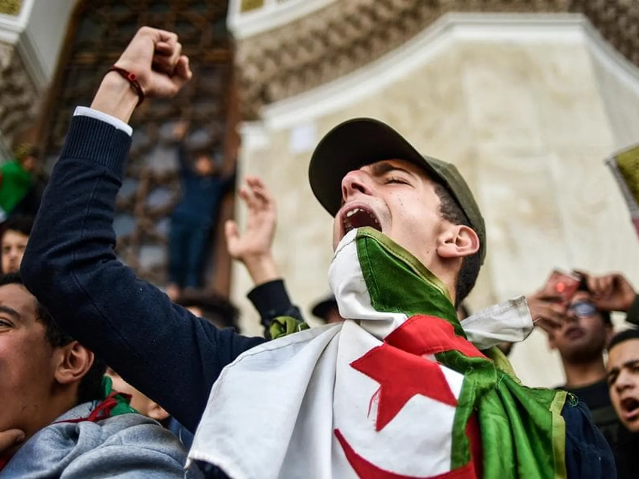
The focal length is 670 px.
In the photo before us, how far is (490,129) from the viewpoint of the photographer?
10.9ft

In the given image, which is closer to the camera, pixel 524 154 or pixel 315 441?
pixel 315 441

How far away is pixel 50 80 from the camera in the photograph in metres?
4.54

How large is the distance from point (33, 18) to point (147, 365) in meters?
3.85

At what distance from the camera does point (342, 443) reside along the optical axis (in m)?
0.95

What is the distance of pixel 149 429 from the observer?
3.81 ft

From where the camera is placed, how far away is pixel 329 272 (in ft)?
3.73

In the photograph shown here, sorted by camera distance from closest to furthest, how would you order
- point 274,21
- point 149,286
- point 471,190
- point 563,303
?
1. point 149,286
2. point 563,303
3. point 471,190
4. point 274,21

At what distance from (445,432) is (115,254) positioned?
0.60 metres

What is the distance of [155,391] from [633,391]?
1308 mm

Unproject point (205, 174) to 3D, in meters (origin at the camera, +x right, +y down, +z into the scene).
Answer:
(-0.73, -0.41, 4.32)

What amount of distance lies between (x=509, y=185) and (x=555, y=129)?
47cm

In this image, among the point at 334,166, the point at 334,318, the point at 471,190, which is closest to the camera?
the point at 334,166

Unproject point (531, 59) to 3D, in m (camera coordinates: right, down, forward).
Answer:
(1.13, -0.96, 3.57)

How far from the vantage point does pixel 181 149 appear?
174 inches

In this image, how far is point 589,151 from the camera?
3.29m

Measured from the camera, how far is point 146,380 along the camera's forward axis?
1.08 metres

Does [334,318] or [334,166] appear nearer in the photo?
[334,166]

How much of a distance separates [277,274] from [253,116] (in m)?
2.83

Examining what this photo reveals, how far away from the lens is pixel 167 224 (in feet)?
14.7

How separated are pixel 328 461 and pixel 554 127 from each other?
285 centimetres

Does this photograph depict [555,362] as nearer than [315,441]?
No

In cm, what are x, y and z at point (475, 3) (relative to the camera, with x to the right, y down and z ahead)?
(85, -129, 366)
